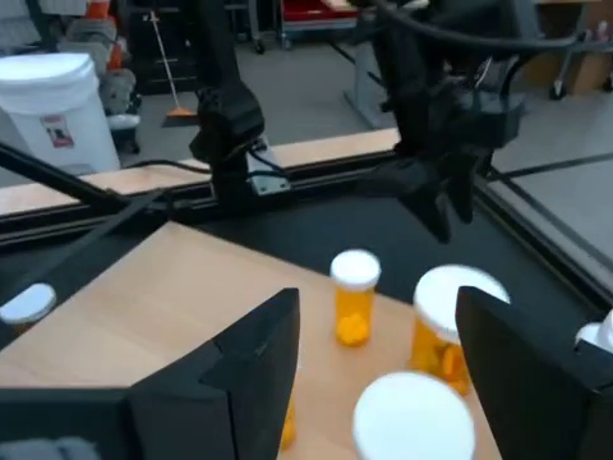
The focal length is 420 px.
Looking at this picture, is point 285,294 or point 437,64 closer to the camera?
point 285,294

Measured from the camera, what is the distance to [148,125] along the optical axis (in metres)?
2.861

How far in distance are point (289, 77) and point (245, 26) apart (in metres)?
1.012

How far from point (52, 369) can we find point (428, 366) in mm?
218

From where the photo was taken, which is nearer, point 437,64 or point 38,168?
point 437,64

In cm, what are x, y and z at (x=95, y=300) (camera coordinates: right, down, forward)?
(-14.6, 4.9, 29.7)

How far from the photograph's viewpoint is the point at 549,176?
87.38 inches

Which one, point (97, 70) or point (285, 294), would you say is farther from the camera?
point (97, 70)

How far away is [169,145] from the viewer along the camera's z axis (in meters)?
2.641

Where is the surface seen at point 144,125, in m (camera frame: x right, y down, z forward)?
(-1.076, -0.698, 2.860)

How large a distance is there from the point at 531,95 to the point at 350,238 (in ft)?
10.530

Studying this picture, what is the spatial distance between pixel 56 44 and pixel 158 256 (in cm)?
245.7

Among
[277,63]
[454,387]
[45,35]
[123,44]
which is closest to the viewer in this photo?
[454,387]

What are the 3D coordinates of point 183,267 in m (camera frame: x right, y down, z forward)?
(-0.092, 0.028, 0.321)

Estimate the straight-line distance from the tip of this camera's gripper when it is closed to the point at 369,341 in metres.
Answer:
0.161

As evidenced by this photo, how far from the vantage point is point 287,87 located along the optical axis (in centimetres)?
339.0

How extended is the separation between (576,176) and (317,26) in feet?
9.332

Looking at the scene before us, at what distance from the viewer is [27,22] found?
7.005 feet

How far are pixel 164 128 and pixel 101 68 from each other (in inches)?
22.57

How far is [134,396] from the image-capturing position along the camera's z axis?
3.7 cm

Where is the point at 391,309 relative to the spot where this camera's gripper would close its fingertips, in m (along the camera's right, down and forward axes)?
(0.039, 0.035, 0.171)

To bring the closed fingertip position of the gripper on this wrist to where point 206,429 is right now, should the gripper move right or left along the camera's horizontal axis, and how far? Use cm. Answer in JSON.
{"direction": "left", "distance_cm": 3.1}

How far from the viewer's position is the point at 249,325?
82 millimetres

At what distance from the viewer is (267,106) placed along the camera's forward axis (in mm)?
3084

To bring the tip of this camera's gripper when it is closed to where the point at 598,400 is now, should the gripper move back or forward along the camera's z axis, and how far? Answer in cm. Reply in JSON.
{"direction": "back", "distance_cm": 5.5}

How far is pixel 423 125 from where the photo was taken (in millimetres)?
366

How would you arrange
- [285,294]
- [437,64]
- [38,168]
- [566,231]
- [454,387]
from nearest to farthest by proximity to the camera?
[285,294] < [454,387] < [437,64] < [38,168] < [566,231]
